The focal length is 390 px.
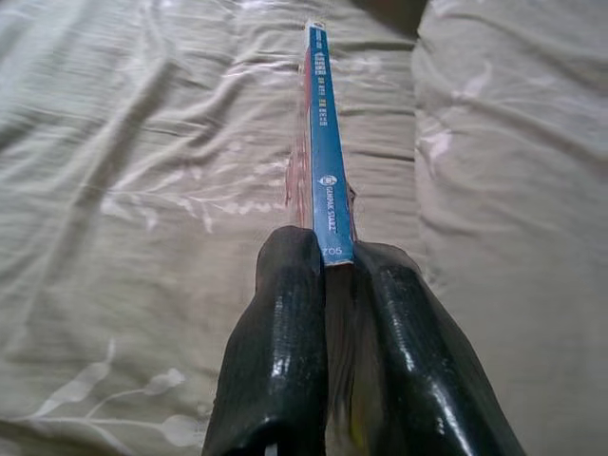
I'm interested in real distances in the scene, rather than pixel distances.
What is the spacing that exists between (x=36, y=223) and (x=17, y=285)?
2.55 inches

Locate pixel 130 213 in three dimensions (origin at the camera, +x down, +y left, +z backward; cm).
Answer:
(-1.4, 17.8, -38.2)

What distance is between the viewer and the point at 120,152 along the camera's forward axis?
42.1 centimetres

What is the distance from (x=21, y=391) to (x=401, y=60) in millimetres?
558

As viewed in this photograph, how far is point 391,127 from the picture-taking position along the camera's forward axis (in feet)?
1.540

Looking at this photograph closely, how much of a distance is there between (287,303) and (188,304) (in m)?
0.294

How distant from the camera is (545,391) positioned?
21.8cm

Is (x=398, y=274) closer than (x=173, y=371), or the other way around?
(x=398, y=274)

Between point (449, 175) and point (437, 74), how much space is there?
143 millimetres

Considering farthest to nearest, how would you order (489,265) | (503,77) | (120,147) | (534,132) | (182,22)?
(182,22) → (120,147) → (503,77) → (534,132) → (489,265)

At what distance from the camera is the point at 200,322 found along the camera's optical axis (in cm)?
32.7

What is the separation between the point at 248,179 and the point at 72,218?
0.178 meters

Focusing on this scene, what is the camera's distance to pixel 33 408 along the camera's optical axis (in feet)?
0.944

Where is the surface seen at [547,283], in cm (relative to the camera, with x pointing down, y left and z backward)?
(3.7, -15.9, -25.0)

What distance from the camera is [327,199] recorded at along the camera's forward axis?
0.364ft

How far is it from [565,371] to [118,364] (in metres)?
0.316

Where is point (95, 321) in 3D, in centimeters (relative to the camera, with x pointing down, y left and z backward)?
(8.0, 18.0, -32.3)

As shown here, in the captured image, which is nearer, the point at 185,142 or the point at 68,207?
the point at 68,207

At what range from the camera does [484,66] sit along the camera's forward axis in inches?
14.99

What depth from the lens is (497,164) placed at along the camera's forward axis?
1.030 feet

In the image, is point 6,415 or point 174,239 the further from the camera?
point 174,239

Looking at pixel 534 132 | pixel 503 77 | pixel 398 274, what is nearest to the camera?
pixel 398 274

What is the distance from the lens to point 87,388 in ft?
0.973
